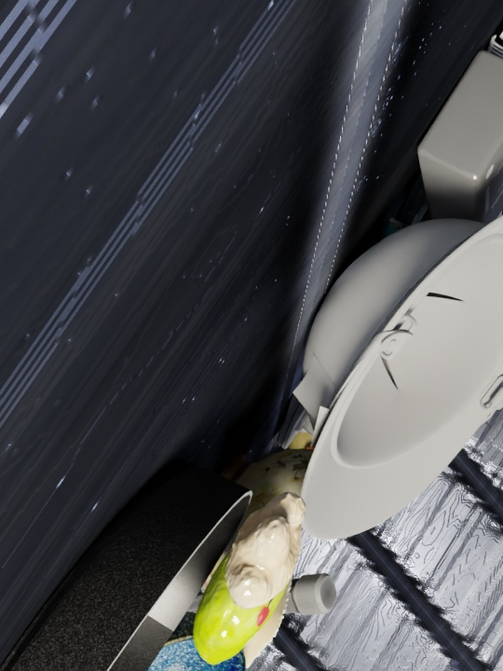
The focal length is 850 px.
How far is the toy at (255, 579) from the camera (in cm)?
50.6
